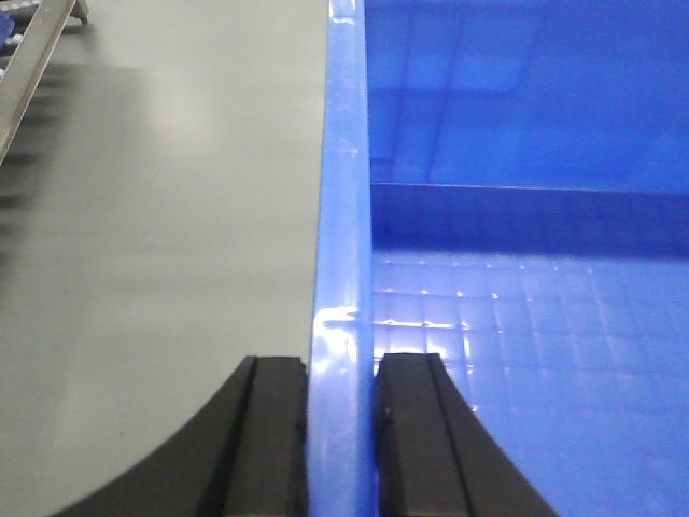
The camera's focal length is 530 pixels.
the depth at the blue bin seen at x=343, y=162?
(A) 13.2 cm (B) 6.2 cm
(A)
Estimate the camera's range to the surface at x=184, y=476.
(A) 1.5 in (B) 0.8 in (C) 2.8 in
(C)
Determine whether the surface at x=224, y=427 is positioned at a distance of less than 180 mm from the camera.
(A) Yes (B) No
(A)
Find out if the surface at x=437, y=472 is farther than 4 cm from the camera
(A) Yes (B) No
(A)
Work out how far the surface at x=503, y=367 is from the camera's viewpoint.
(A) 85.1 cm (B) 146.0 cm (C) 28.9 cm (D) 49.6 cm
(C)
